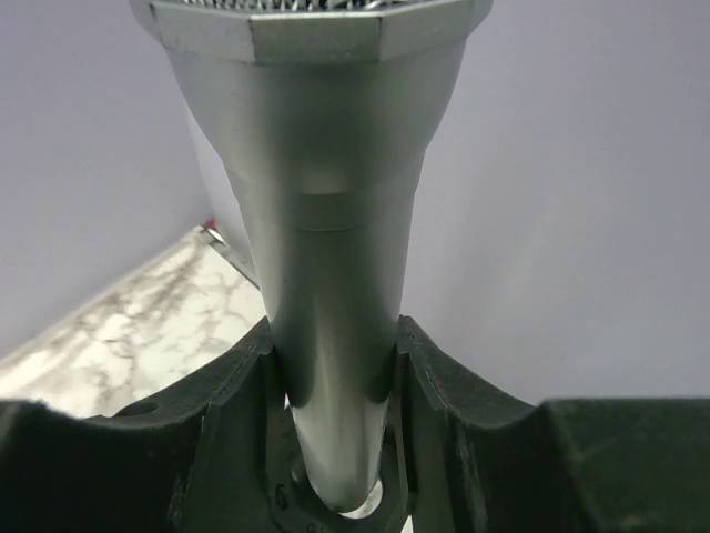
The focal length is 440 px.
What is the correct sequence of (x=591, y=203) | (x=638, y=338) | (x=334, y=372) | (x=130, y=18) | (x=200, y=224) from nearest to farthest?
(x=334, y=372), (x=591, y=203), (x=638, y=338), (x=130, y=18), (x=200, y=224)

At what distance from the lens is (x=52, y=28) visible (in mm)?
367

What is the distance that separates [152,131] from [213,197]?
0.140 metres

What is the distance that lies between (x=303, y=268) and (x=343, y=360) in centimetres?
3.1

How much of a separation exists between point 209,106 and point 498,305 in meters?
0.332

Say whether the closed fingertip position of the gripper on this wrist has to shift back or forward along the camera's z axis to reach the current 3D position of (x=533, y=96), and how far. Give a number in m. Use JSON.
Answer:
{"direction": "forward", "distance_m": 0.091}

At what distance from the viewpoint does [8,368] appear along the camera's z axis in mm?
515

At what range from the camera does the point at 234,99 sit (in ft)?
0.197

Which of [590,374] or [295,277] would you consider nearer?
[295,277]

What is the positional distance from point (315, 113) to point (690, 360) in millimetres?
311

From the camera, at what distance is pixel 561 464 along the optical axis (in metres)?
0.031

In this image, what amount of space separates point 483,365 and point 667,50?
30.4cm

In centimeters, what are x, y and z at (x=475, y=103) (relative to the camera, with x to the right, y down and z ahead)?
(7.2, -10.1, 26.6)

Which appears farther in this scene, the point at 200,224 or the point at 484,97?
the point at 200,224

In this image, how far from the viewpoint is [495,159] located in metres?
0.280

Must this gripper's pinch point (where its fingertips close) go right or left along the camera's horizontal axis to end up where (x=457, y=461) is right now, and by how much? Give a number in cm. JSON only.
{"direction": "right", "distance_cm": 1.8}

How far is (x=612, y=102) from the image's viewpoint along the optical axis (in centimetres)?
21.6

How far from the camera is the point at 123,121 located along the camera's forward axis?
0.468m

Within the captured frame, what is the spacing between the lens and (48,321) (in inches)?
21.42

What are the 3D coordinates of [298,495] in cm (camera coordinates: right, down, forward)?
(-2.8, 10.7, 20.4)

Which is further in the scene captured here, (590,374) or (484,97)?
(590,374)

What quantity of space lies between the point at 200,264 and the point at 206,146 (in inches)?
6.80

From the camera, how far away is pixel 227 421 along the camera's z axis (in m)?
0.073

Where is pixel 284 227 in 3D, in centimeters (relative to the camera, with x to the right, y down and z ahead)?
(-1.3, -0.7, 7.7)

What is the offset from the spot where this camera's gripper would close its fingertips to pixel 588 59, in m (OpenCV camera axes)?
(0.120, -0.123, 0.063)

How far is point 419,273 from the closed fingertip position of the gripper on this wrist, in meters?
0.265

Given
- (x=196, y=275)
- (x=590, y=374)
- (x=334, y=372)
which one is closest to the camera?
(x=334, y=372)
